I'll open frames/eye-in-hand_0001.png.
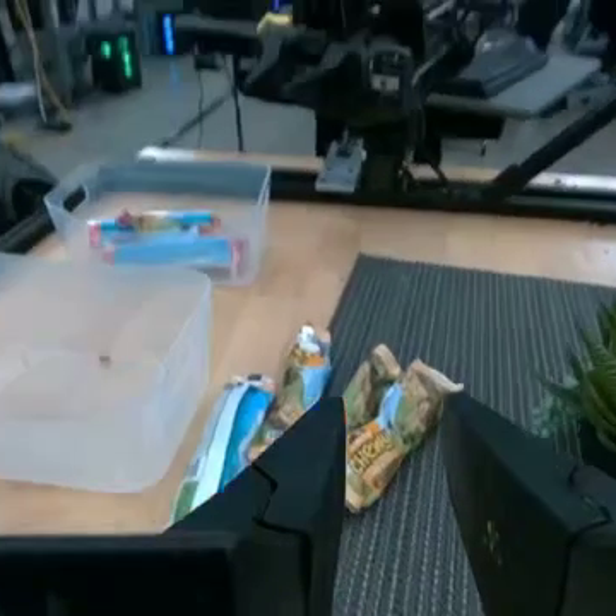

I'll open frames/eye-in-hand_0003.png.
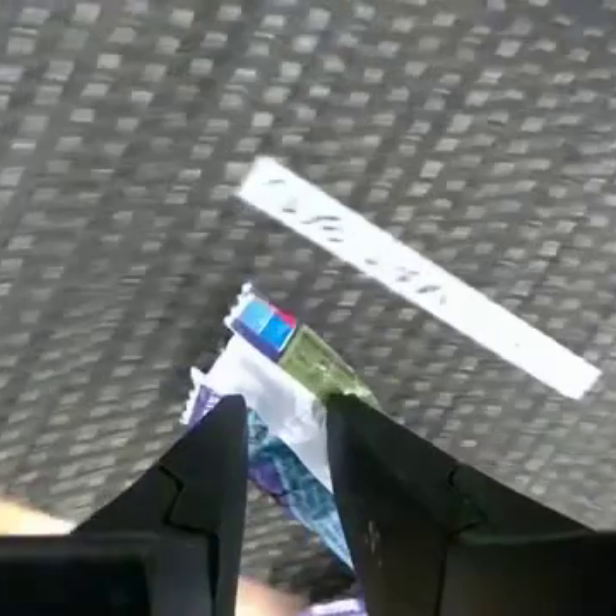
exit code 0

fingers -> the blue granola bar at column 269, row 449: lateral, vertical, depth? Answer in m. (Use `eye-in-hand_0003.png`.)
Left: 0.002 meters; down: 0.011 meters; forward: 0.003 meters.
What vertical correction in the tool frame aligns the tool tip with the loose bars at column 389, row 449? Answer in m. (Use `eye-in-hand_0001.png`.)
Down: 0.144 meters.
